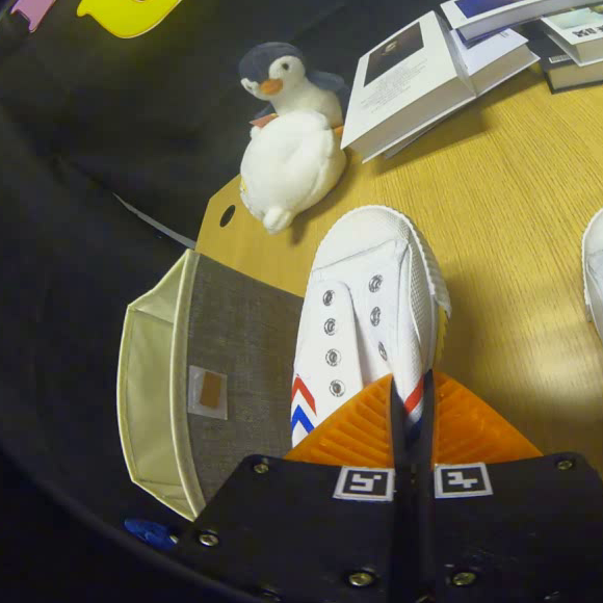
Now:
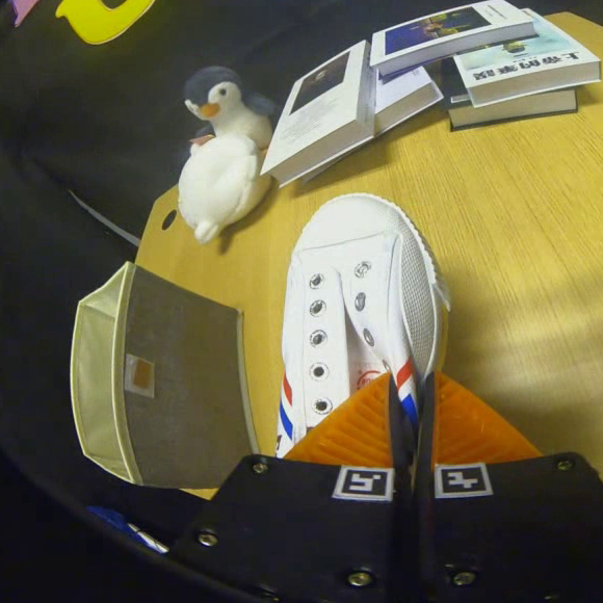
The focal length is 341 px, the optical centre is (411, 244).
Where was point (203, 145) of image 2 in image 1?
[265, 126]
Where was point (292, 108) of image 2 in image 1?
[365, 81]
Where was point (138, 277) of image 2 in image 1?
[202, 271]
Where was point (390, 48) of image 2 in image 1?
[469, 12]
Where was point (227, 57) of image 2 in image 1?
[278, 38]
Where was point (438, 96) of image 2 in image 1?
[533, 57]
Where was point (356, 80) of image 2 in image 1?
[440, 43]
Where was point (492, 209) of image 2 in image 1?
out of view
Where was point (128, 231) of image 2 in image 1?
[180, 233]
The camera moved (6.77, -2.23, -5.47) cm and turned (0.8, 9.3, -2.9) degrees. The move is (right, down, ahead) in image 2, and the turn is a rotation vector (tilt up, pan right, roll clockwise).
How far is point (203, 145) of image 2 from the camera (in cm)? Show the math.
Match in image 1: (265, 126)
Lens distortion: too large to triangulate
Depth by eye: about 44.9 cm
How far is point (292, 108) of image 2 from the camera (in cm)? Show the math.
Match in image 1: (365, 81)
Lens distortion: too large to triangulate
Depth by eye: about 48.5 cm
